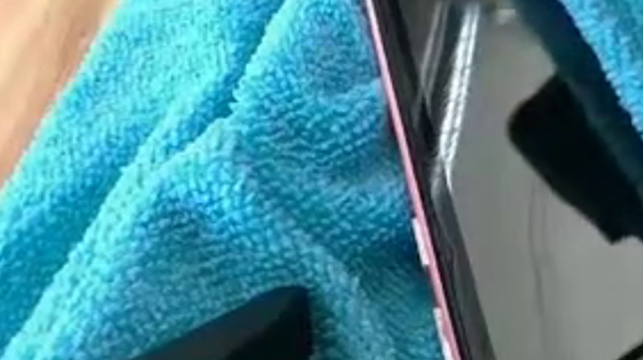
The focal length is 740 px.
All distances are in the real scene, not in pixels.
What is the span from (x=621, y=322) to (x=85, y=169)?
0.083 m

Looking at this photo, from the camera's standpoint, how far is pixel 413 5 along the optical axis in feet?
0.406

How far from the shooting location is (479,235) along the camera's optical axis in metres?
0.107

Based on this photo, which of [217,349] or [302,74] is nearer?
[217,349]

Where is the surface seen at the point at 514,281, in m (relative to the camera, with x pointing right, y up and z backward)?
(0.028, -0.015, -0.103)

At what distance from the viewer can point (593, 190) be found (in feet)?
0.349

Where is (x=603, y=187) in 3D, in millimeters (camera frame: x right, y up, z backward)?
(42, -1, -106)

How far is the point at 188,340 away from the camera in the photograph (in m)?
0.090

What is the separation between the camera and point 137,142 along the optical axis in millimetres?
124

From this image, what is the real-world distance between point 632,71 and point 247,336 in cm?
6.6

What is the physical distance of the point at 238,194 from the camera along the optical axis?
10.8 cm

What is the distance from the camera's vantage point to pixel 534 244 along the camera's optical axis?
0.105 m

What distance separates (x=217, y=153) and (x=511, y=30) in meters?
0.051

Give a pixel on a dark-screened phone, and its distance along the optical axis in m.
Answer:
(593, 297), 0.100 m

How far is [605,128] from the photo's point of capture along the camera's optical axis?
11.0 cm

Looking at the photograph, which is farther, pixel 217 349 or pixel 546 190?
pixel 546 190

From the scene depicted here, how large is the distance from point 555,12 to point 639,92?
23mm
